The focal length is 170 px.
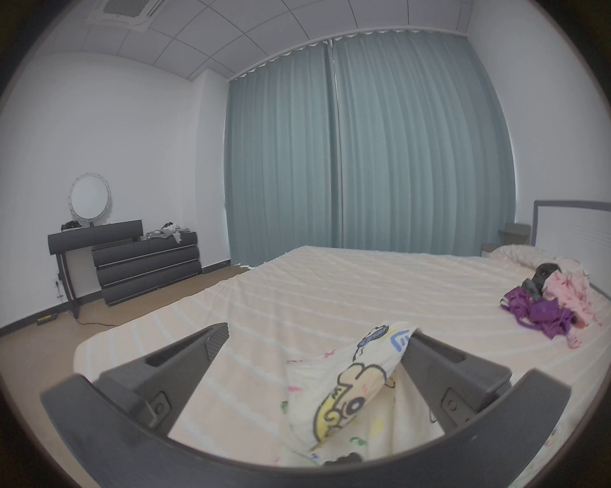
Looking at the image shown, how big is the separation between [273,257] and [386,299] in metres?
1.548

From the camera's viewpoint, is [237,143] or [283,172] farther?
[237,143]

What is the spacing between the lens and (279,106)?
1548 millimetres

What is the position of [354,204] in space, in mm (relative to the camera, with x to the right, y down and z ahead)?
(444, -360, 1437)

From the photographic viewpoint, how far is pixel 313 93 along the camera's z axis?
1370 mm

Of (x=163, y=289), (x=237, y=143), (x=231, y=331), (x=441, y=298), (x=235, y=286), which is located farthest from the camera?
(x=237, y=143)

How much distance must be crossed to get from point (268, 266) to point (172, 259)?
4.670 ft

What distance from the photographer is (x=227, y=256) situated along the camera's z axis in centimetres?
221.8

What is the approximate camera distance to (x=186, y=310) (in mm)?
434

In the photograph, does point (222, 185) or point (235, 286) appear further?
point (222, 185)

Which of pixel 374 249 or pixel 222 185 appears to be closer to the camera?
pixel 374 249

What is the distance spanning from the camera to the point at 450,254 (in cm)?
113.9

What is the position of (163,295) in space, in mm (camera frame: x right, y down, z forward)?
(-1361, 501, 1247)

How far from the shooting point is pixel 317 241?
5.349 feet

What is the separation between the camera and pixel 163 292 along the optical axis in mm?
1301

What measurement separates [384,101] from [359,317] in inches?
70.10

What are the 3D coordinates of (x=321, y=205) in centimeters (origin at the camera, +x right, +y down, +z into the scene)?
(15.7, -36.9, 155.5)

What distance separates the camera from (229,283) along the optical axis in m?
0.652

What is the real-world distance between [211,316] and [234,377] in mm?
234

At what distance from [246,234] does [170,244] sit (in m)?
0.904

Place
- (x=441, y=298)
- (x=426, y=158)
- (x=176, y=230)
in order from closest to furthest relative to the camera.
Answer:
(x=441, y=298)
(x=426, y=158)
(x=176, y=230)

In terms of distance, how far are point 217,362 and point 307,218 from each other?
4.841 ft

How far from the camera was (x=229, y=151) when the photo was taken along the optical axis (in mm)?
1944
